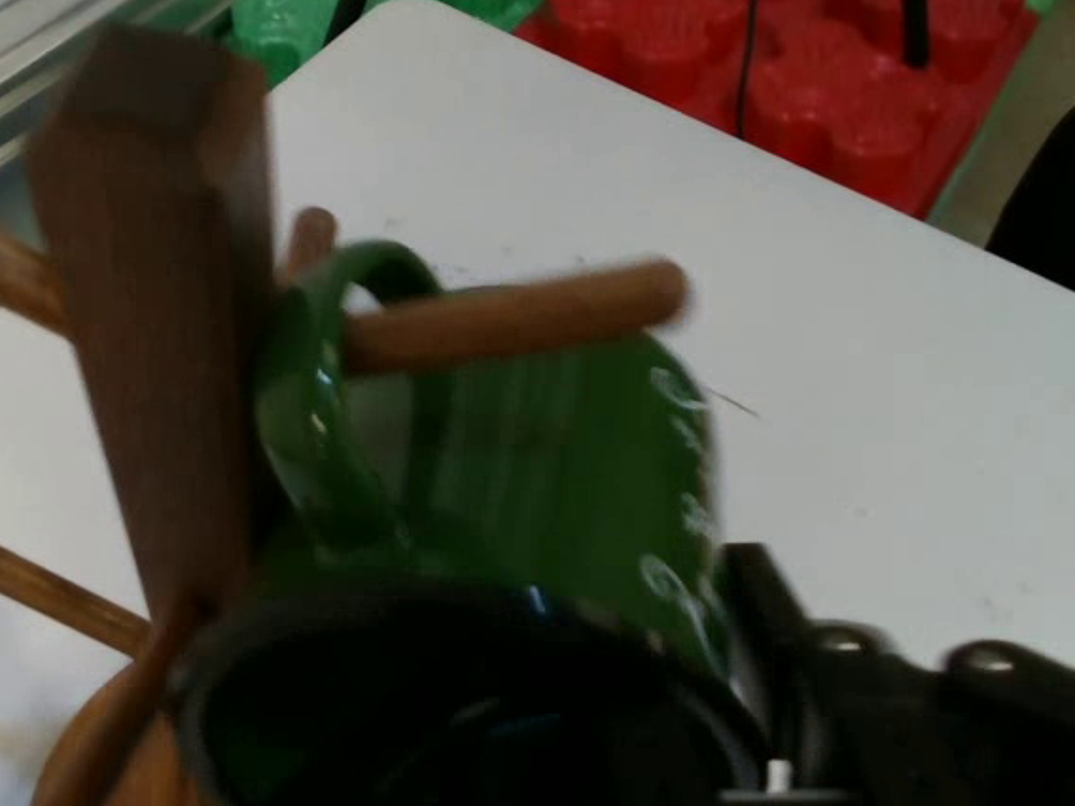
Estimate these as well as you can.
the peg length: 1.9 in
distance the green mug at (528,473) to the dark post at (159,318): 2.2 in
